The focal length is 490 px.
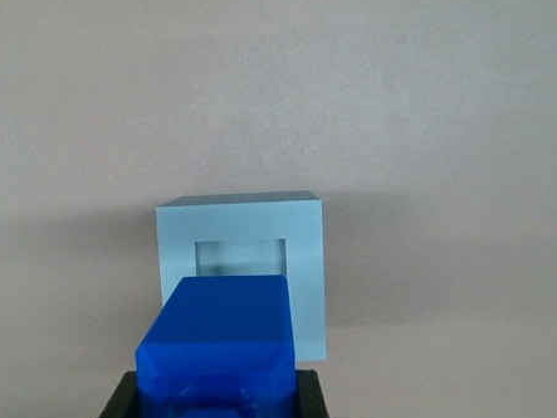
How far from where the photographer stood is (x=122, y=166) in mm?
335

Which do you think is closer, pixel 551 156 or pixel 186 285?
pixel 186 285

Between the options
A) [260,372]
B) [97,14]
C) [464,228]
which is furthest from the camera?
[464,228]

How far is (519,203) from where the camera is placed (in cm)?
34.6

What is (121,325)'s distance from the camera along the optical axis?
346mm

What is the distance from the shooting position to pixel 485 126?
1.115 feet

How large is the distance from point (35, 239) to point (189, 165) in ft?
0.405

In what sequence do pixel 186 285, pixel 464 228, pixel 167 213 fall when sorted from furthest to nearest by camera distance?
pixel 464 228, pixel 167 213, pixel 186 285

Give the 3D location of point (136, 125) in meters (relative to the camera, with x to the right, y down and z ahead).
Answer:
(-0.099, -0.058, 0.332)

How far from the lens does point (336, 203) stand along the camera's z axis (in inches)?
13.47

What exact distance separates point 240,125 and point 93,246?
0.135 m

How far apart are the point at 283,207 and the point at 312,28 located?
5.43 inches

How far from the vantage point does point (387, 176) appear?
1.120ft

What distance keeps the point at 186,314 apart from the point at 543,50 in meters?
0.306

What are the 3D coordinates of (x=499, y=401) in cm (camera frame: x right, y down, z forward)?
(16.3, 14.2, 36.1)

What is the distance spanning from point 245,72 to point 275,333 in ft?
0.739

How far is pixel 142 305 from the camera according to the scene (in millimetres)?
345

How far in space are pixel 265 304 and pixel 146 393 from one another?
5.5cm

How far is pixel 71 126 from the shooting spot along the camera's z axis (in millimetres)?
330

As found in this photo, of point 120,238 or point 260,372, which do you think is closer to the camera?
point 260,372

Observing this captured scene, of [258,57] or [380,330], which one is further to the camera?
[380,330]

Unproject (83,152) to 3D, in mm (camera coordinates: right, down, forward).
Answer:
(-136, -39, 333)

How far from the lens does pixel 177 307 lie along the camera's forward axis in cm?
17.1
